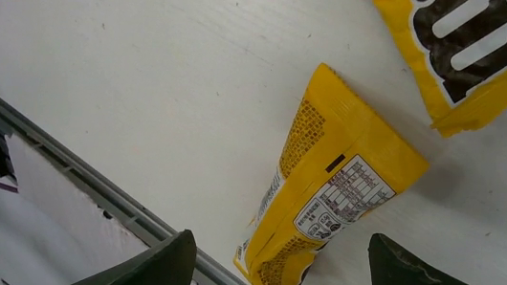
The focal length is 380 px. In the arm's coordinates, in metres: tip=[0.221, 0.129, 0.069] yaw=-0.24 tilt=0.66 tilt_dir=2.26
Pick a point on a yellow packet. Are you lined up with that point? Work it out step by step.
Yellow packet: pixel (345, 162)
Going straight down, the gripper lands at: (313, 213)
Offset right in the image ≈ 0.009 m
Offset up in the image ≈ 0.023 m
Image right, in the arm's axes = (cos(yaw), sin(yaw)) = (cos(-0.24), sin(-0.24)) = (0.971, -0.238)
Image up, in the arm's axes = (-sin(yaw), cos(yaw)) = (0.238, 0.971)
Move = offset right × image right + offset up × image up = 0.009 × (0.971, -0.238) + 0.023 × (0.238, 0.971) = (0.014, 0.020) m
Target = tip + move = (0.221, 0.129) + (0.014, 0.020) = (0.235, 0.149) m
Distance to move = √(0.014² + 0.020²) = 0.024 m
Lined up (within 0.02 m)? 0.024 ≥ 0.02, so no
